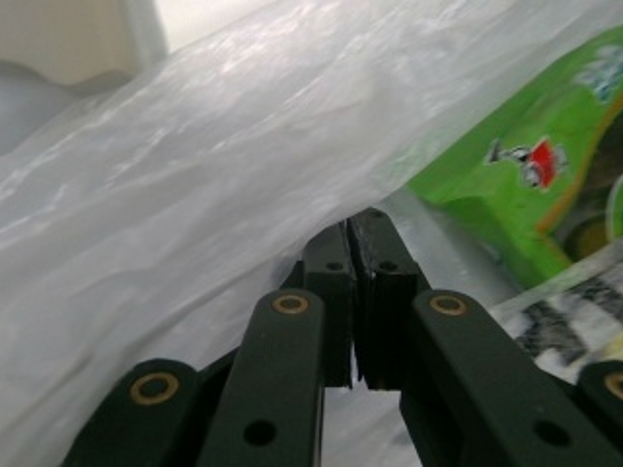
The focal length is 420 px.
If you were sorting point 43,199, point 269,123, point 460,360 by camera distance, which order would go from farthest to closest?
point 269,123, point 43,199, point 460,360

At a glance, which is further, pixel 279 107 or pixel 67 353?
pixel 279 107

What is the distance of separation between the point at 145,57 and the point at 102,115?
29 millimetres

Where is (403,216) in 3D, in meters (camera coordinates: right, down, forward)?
(0.024, -0.004, 0.111)

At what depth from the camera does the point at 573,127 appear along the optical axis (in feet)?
0.41

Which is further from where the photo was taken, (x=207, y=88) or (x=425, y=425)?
(x=207, y=88)

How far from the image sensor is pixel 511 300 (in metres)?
0.11

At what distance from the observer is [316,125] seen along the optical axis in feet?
0.35

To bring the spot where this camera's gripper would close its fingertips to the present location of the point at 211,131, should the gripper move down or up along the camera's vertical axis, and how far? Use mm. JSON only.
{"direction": "up", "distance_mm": 25}

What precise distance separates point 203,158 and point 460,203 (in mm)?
70

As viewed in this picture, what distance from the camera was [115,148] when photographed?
0.289ft

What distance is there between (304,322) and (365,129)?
6.2cm

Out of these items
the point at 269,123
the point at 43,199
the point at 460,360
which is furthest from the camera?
the point at 269,123

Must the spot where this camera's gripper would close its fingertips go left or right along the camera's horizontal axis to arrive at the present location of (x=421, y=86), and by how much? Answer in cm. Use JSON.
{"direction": "right", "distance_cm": 2.5}

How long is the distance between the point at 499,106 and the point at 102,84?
0.366 ft

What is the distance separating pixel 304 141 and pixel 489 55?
0.08m

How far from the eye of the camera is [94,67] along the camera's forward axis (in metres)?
0.11

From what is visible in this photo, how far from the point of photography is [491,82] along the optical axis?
135 millimetres

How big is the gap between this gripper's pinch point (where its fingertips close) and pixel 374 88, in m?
0.04

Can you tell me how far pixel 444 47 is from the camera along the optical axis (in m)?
0.14

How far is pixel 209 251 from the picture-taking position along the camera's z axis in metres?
0.09

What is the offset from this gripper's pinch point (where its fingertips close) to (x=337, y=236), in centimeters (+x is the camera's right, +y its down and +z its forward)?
(-0.1, -0.1, -1.9)

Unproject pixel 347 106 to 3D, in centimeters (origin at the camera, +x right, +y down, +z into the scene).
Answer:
(0.9, -3.4, 11.2)

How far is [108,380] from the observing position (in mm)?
79

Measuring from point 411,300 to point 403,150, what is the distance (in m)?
0.05

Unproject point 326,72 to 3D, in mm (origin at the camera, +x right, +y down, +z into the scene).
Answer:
(4, -43, 113)

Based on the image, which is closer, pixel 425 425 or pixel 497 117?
pixel 425 425
